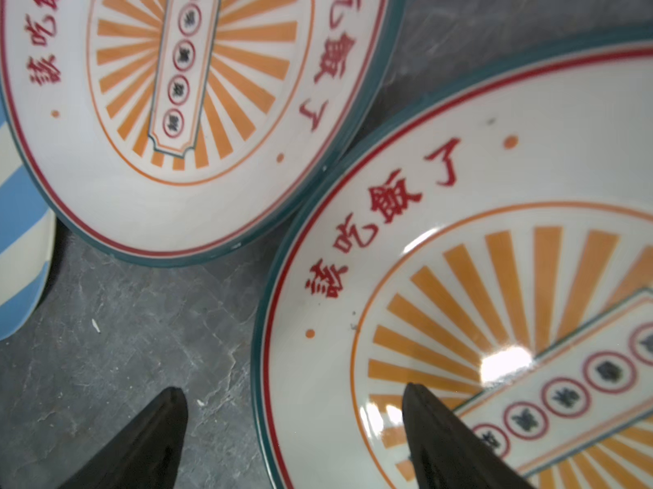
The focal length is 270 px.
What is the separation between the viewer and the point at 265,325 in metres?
0.11

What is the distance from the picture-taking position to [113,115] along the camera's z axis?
0.13 metres

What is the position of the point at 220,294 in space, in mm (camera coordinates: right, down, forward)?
(-54, 24, 133)

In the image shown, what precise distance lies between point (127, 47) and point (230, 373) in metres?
0.17

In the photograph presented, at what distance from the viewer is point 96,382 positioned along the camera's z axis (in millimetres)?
159

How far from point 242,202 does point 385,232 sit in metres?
0.06

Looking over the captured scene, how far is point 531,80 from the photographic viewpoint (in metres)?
0.09

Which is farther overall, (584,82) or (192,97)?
(192,97)

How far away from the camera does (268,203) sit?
0.11 meters

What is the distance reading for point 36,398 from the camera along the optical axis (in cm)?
17.4

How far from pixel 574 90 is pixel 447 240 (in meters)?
0.05

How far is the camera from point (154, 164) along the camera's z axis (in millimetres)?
130

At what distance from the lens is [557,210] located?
0.10 metres

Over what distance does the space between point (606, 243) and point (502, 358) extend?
0.151 ft

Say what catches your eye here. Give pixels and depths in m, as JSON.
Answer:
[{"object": "sunburst plate", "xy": [525, 140], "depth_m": 0.095}]

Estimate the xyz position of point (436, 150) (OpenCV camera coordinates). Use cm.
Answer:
(3.6, -2.9, 9.6)

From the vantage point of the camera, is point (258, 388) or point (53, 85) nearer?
point (258, 388)

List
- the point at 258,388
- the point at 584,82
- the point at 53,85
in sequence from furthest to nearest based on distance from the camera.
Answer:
1. the point at 53,85
2. the point at 258,388
3. the point at 584,82
